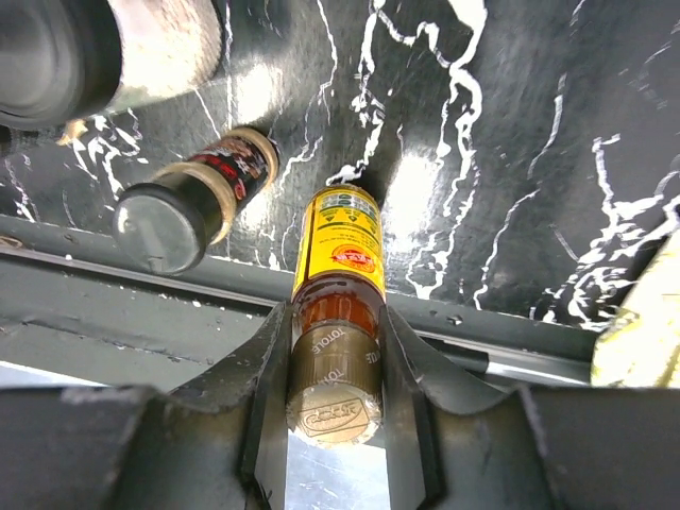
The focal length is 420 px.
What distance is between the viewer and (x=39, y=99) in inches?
5.61

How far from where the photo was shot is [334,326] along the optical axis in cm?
12.6

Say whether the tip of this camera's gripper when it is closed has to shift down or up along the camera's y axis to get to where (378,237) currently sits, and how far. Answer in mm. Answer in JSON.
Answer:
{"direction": "up", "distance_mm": 30}

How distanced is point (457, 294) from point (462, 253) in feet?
0.104

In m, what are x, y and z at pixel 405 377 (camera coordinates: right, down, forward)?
(0.012, 0.023, 0.082)

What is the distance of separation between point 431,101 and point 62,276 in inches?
12.31

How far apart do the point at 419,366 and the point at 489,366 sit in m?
0.241

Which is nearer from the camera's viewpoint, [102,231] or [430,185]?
[430,185]

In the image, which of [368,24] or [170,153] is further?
[170,153]

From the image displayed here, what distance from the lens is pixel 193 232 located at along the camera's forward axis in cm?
16.5

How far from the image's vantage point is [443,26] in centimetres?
20.5

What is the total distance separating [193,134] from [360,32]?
0.383ft

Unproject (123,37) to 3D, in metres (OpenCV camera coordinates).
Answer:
(-0.081, -0.082, 0.152)

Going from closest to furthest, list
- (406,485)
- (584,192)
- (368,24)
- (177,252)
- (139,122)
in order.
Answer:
1. (406,485)
2. (177,252)
3. (368,24)
4. (584,192)
5. (139,122)

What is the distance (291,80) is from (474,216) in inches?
5.20

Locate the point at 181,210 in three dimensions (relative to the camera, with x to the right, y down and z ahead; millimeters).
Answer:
(-64, -19, 162)

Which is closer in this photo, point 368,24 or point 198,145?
point 368,24

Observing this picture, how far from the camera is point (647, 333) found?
0.261 m

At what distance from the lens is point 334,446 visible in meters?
0.119

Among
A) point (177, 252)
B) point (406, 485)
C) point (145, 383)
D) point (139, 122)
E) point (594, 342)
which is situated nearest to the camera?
point (406, 485)

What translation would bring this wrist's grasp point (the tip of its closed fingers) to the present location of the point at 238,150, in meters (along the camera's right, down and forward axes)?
(-0.054, -0.077, 0.071)

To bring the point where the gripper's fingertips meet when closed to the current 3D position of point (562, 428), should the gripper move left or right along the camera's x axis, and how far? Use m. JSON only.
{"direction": "right", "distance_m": 0.018}

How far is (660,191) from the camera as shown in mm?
225

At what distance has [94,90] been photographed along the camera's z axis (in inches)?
5.79

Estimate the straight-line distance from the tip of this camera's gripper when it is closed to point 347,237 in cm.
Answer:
3.7

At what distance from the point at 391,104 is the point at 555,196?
0.107m

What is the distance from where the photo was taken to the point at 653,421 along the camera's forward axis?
31mm
